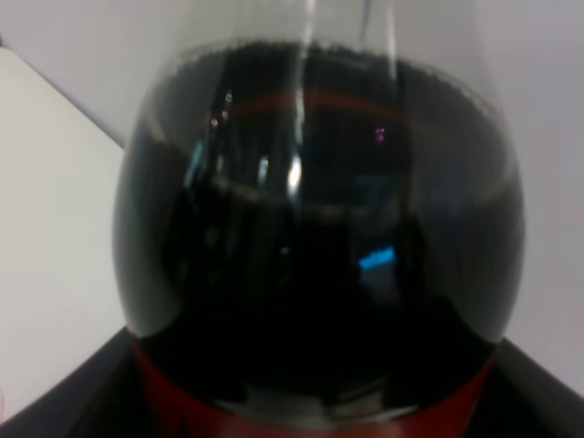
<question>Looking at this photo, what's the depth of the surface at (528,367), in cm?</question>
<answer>The z-distance from the camera to the surface at (528,367) is 9.6 cm.</answer>
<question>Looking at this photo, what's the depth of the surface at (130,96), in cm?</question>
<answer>The z-distance from the camera to the surface at (130,96) is 37.3 cm.</answer>
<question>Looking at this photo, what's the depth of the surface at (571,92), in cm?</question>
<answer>The z-distance from the camera to the surface at (571,92) is 20.7 cm.</answer>
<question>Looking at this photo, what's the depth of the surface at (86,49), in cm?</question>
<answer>The z-distance from the camera to the surface at (86,49) is 38.7 cm.</answer>
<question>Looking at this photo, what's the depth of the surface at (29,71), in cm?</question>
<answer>The z-distance from the camera to the surface at (29,71) is 46.7 cm.</answer>
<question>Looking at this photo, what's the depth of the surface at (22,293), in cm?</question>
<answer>The z-distance from the camera to the surface at (22,293) is 30.6 cm.</answer>
